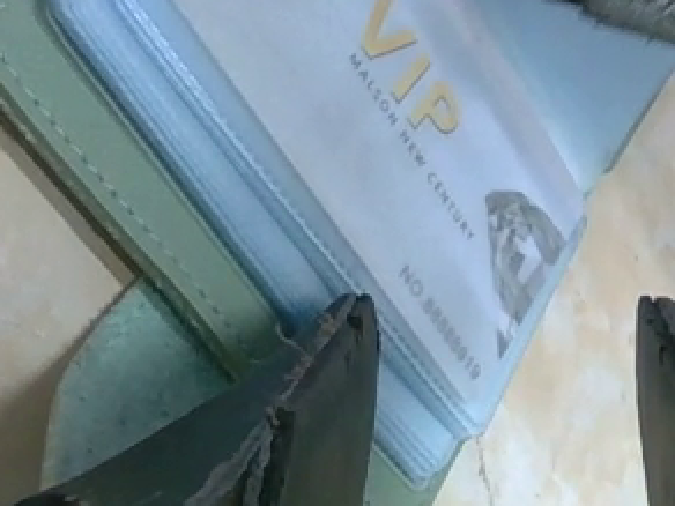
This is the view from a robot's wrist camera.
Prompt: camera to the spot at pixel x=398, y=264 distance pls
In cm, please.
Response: The camera is 15.9 cm from the spot at pixel x=398, y=264.

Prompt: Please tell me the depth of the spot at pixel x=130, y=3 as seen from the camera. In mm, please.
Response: I'd say 132 mm.

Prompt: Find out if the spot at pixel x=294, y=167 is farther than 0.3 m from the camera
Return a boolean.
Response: False

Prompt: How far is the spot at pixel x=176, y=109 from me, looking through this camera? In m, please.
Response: It's roughly 0.136 m from the lens.

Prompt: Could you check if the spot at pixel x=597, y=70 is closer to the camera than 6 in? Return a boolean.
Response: False

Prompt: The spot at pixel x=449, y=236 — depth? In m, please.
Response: It's about 0.168 m away.

